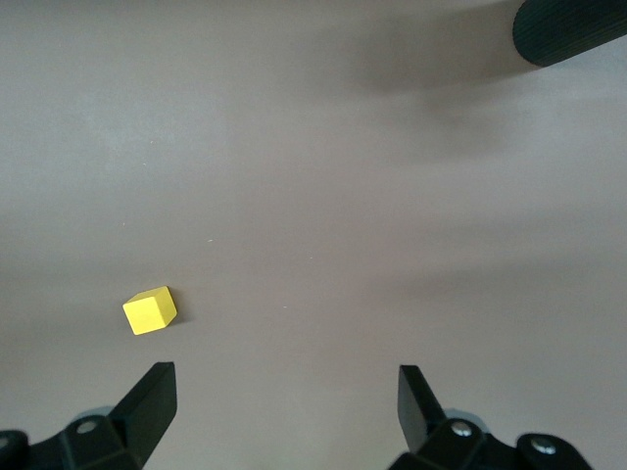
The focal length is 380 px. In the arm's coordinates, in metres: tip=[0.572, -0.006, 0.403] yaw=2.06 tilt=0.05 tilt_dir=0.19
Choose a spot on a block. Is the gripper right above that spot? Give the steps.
Block: pixel (149, 310)
Where the gripper would land: (310, 231)
Gap right in the image ≈ -0.225 m
Gap up in the image ≈ -0.102 m
Image right, in the arm's axes = (cos(yaw), sin(yaw)) = (cos(2.06), sin(2.06)) = (-0.470, 0.883)
Image up, in the arm's axes = (-sin(yaw), cos(yaw)) = (-0.883, -0.470)
Move = gap right × image right + gap up × image up = -0.225 × (-0.470, 0.883) + (-0.102) × (-0.883, -0.470) = (0.196, -0.151) m
New position = tip + move = (0.572, -0.006) + (0.196, -0.151) = (0.768, -0.157) m
Distance to move = √(0.196² + (-0.151)²) = 0.247 m
Lined up (within 0.02 m)? 0.247 ≥ 0.02, so no
